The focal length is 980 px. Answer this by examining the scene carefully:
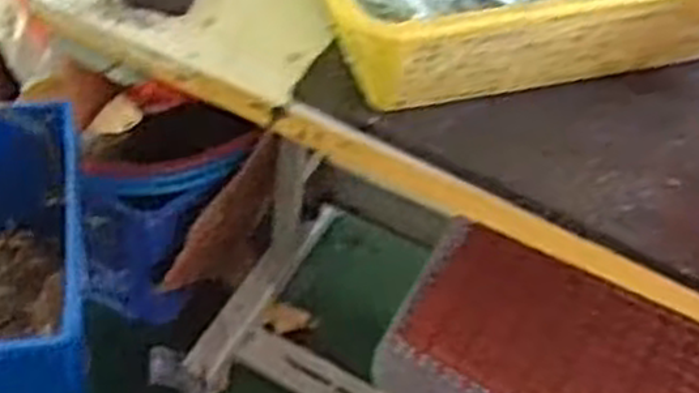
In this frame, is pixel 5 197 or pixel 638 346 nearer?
pixel 638 346

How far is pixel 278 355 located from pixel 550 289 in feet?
1.803

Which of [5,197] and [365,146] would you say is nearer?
[365,146]

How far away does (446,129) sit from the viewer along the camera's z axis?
0.899 metres

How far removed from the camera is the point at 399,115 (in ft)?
2.938

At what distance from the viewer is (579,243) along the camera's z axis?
85.8cm

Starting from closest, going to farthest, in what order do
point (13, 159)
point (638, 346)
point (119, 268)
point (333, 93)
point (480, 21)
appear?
point (480, 21)
point (333, 93)
point (638, 346)
point (13, 159)
point (119, 268)

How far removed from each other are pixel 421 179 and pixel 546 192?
0.356ft

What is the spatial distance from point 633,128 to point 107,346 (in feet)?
2.703

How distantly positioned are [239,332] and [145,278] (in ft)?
0.546

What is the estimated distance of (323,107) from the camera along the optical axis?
909 millimetres

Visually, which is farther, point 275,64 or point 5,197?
point 5,197

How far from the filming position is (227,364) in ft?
4.762

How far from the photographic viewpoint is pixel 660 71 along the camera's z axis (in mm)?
954

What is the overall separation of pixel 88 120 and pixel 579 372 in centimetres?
64.3

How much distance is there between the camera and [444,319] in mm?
1000

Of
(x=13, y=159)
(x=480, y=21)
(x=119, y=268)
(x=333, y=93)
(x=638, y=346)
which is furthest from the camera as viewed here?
(x=119, y=268)

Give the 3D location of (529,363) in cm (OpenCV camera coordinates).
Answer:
(17.1, 16.1, 98.8)

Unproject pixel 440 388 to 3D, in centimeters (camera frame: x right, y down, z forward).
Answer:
(8.6, 18.6, 97.8)

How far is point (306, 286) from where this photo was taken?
5.255 ft

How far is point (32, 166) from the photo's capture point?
1296 mm

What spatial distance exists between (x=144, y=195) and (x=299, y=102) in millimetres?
496

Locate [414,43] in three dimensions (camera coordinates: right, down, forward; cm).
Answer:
(5.2, -12.6, 81.6)
